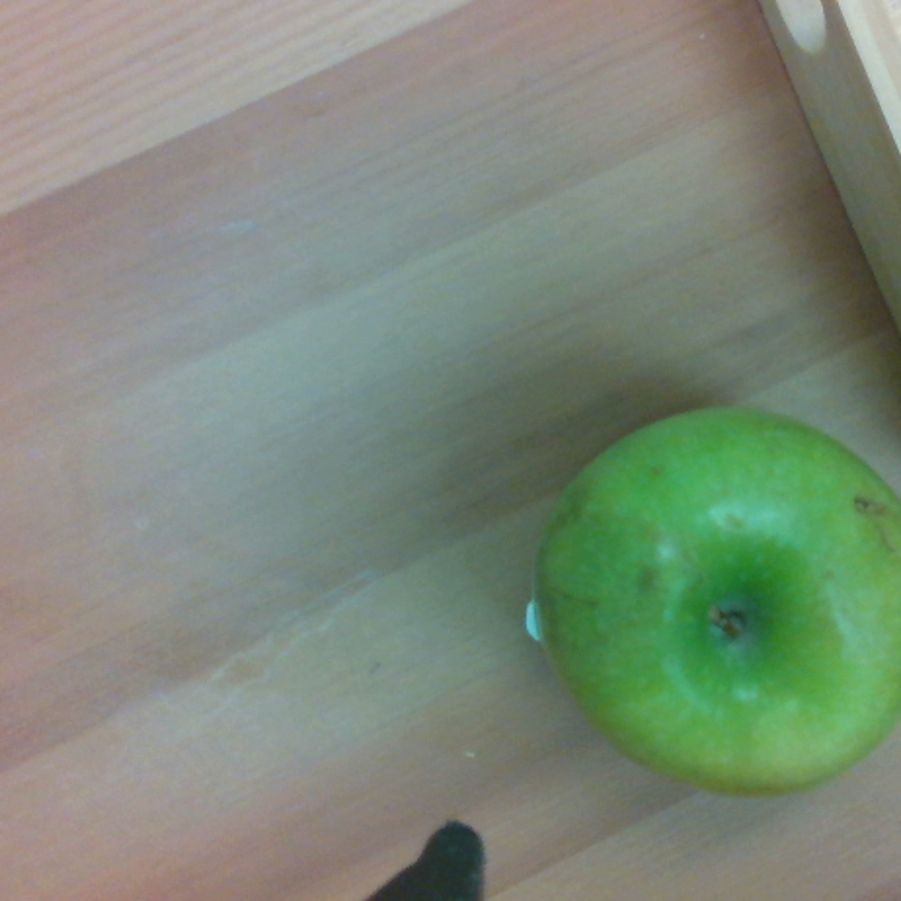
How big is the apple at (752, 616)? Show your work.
True size ≈ 6.7 cm
Opposite edges: (594, 458), (878, 742)
Apparent size = √((878 − 594)² + (742 − 458)²) = 402 px
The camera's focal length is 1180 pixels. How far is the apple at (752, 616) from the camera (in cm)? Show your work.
Depth = focal length × true size / apparent size = 1180 × 6.7 / 402 = 19.7 cm
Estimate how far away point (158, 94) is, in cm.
24.4
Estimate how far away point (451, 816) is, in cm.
25.3
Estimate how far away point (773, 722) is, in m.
0.193
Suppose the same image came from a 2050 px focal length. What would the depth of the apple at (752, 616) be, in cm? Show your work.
Depth = focal length × true size / apparent size = 2050 × 6.7 / 402 = 34.2 cm
